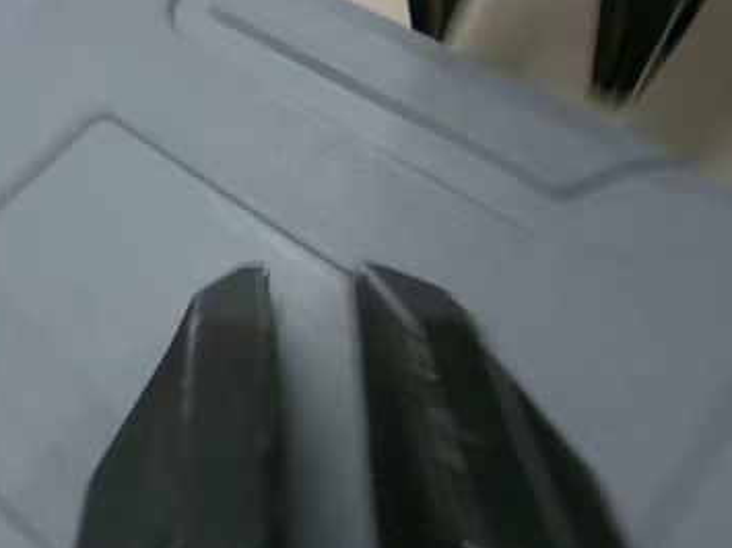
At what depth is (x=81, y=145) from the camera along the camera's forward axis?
116 mm

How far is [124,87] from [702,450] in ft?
0.304

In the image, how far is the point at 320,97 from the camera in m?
0.122

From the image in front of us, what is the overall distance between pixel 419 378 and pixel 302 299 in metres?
0.039

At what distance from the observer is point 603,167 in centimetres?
11.3

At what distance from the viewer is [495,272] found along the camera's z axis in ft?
0.352

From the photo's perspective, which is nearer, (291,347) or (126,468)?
(126,468)

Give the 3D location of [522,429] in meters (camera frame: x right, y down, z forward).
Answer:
(0.013, 0.013, 0.070)

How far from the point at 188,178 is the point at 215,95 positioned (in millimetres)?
15

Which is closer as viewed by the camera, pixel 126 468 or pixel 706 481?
pixel 126 468

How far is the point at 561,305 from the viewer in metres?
0.104

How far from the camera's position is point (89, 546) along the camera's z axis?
6.2 centimetres

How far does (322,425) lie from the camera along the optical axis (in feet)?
0.307

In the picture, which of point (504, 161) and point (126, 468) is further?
point (504, 161)

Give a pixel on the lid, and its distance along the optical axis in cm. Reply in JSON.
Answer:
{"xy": [21, 244], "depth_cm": 10.8}

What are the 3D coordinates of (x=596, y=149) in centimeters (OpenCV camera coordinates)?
(3.1, -1.7, 11.5)

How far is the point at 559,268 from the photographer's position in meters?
0.107

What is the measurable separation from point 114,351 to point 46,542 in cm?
2.5
